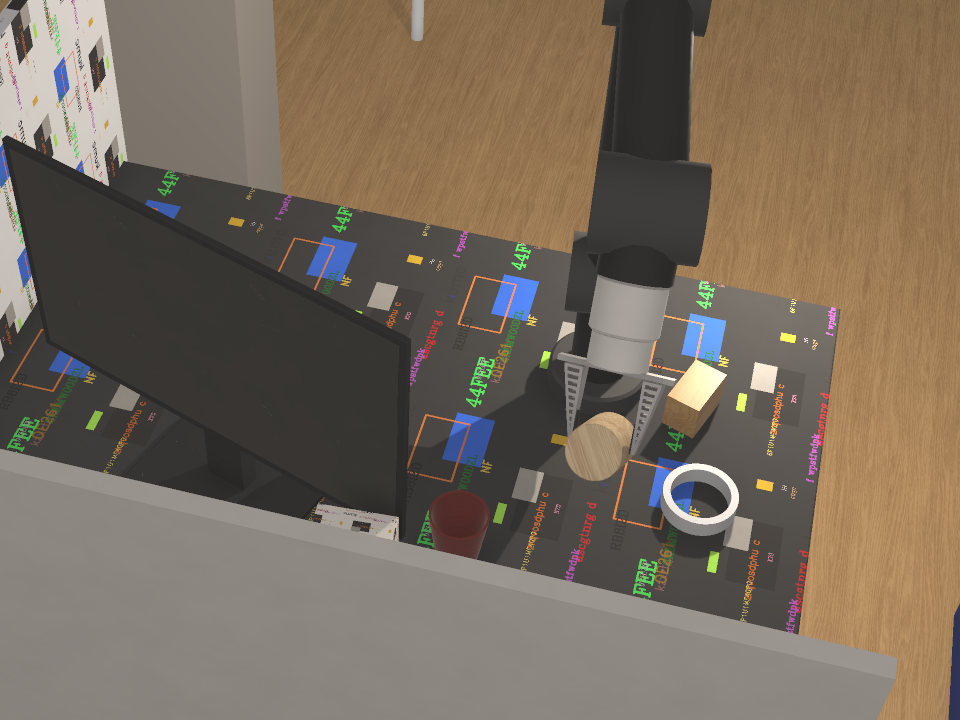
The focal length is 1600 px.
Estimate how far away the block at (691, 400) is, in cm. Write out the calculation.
True span: about 9.4 cm
Edges: (672, 427), (715, 369)
Span in pixels = sqrt((715 - 672)^2 + (427 - 369)^2) = 72 px
Depth = focal length * true span / span in pixels = 1600 * 9.4 / 72 = 208.9 cm
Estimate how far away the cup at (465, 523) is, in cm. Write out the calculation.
True span: about 7.2 cm
Edges: (429, 515), (486, 529)
Span in pixels = sqrt((486 - 429)^2 + (529 - 515)^2) = 59 px
Depth = focal length * true span / span in pixels = 1600 * 7.2 / 59 = 195.3 cm
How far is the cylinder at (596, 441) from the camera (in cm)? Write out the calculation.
True span: about 5.6 cm
Edges: (582, 424), (619, 468)
Span in pixels = sqrt((619 - 582)^2 + (468 - 424)^2) = 57 px
Depth = focal length * true span / span in pixels = 1600 * 5.6 / 57 = 157.2 cm
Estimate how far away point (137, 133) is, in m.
2.995
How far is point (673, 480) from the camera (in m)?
2.002
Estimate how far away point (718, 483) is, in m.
2.019
